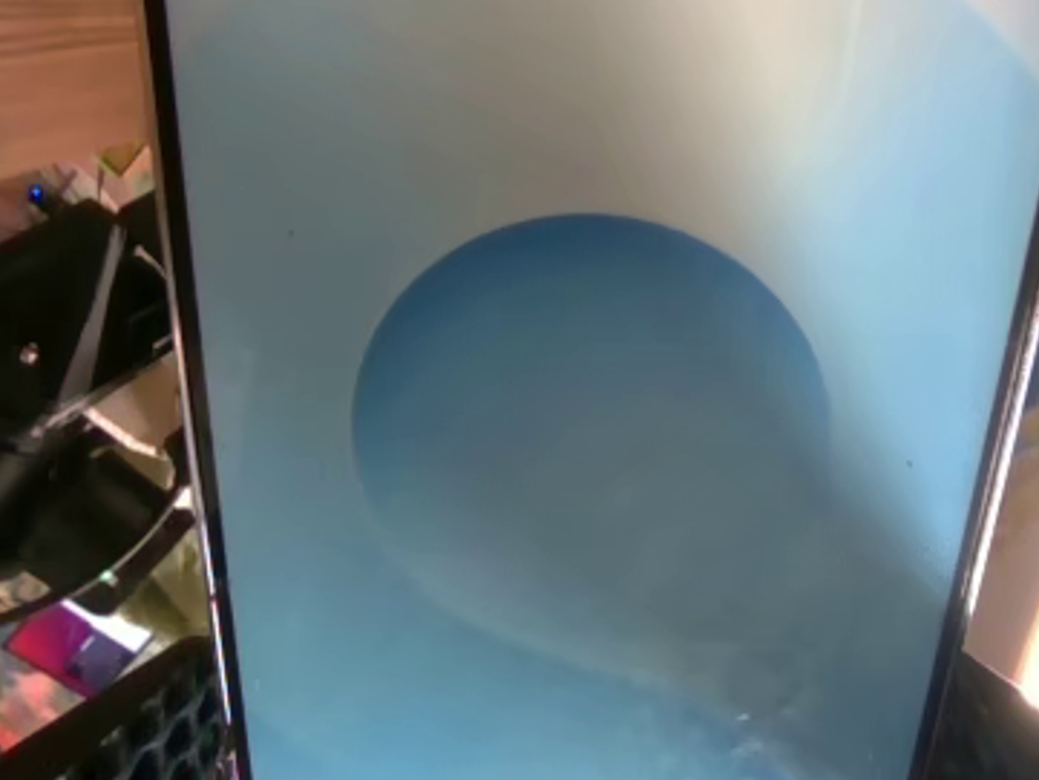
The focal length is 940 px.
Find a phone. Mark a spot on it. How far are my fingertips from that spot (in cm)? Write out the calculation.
Where the fingertips would meet: at (584, 690), depth ~ 9.5 cm
Phone: at (623, 107), depth ~ 7.0 cm
Ahead = object depth - fingertip depth = 7.0 - 9.5 = -2.5 cm
Right of the fingertips ~ 0.3 cm
Down from the fingertips ~ -5.3 cm
Distance = sqrt(ahead**2 + right**2 + down**2) = sqrt((-2.5)**2 + 0.3**2 + (-5.3)**2) = 5.9 cm
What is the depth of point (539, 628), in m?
0.086
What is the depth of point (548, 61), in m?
0.069
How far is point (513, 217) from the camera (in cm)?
7.3
